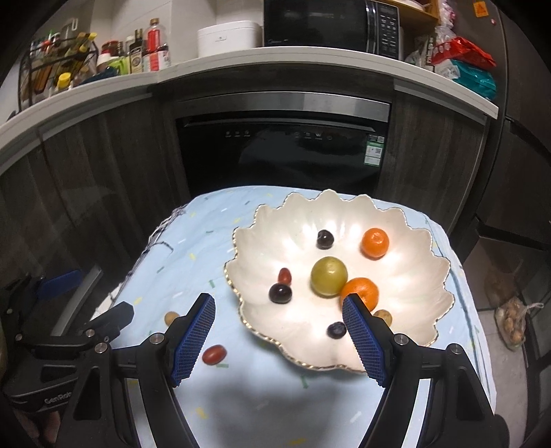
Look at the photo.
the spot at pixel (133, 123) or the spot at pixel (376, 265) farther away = the spot at pixel (133, 123)
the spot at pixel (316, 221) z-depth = 343 millimetres
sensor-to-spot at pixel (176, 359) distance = 64 millimetres
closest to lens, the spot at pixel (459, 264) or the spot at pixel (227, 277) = the spot at pixel (227, 277)
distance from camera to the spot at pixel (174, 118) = 496 millimetres
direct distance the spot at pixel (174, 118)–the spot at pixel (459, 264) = 788 millimetres
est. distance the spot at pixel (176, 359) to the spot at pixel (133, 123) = 575 millimetres
